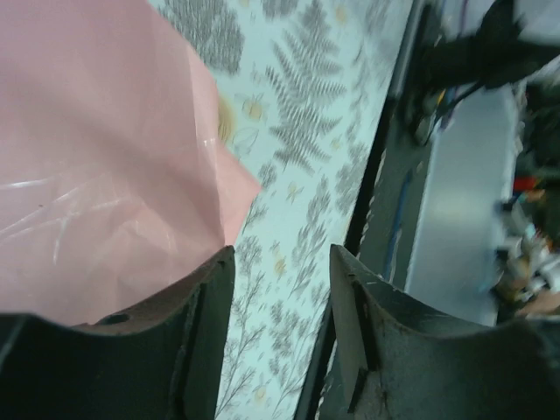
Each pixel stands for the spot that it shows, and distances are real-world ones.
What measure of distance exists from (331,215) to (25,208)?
0.756 feet

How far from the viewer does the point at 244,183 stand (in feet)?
0.779

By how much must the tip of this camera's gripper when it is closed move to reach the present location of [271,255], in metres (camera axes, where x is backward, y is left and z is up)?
(-0.116, 0.008, -0.014)

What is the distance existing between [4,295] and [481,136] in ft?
2.404

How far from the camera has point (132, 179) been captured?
0.188 metres

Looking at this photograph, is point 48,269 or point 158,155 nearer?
point 48,269

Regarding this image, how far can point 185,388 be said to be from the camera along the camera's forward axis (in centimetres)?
7.6

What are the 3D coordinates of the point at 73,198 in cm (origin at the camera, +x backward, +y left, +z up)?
(-16.8, 10.4, 0.6)

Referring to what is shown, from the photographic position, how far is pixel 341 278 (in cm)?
11.7

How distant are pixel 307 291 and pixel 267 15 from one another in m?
0.224

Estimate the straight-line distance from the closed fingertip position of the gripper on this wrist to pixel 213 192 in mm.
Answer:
91

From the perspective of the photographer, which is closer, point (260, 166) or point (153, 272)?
point (153, 272)

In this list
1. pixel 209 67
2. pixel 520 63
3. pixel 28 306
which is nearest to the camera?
pixel 28 306

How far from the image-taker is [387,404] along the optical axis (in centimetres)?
7.0

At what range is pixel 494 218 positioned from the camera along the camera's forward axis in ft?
2.384

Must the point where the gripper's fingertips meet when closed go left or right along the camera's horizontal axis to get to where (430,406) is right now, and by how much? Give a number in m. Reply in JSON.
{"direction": "right", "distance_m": 0.026}

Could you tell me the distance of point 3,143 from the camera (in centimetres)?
14.8

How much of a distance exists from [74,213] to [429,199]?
0.429 meters

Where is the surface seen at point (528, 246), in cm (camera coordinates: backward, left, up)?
(-81.8, -58.5, -8.5)

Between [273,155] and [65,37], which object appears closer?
[65,37]

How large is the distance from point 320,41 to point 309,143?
94 millimetres

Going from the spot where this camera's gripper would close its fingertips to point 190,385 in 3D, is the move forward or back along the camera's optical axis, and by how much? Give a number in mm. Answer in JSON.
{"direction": "back", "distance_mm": 70}

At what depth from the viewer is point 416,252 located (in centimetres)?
44.3

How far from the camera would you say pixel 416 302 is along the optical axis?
87 millimetres

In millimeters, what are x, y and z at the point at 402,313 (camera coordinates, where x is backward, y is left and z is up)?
(-77, -26, -23)

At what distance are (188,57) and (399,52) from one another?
30.7cm

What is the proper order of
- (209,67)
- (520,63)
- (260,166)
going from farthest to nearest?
(520,63)
(260,166)
(209,67)
